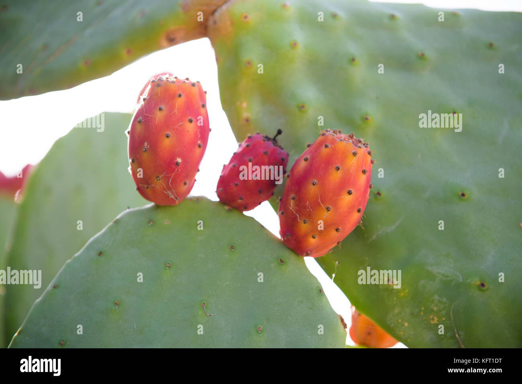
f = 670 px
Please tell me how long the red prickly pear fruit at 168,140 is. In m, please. Around 0.073 m.
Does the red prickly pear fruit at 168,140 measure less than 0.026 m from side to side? Nope.
